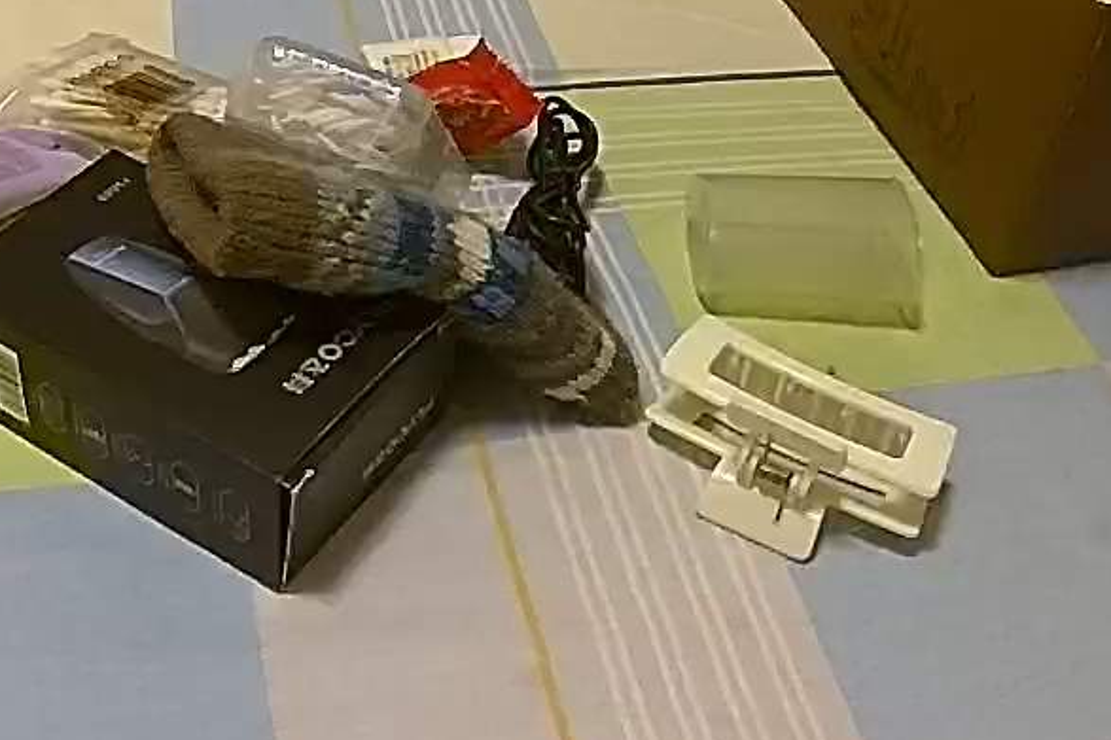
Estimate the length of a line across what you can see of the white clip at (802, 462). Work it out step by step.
True size ≈ 8.8 cm
Endpoints: (658, 396), (928, 520)
Size in pixels = √((928 − 658)² + (520 − 396)²) = 297 px
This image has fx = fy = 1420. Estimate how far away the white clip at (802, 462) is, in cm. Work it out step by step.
Depth = focal length × true size / size in pixels = 1420 × 8.8 / 297 = 42.1 cm
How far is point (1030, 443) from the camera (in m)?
0.429
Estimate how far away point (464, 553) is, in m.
0.383
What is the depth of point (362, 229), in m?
0.347
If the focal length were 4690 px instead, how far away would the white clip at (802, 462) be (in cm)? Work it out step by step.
Depth = focal length × true size / size in pixels = 4690 × 8.8 / 297 = 139.0 cm
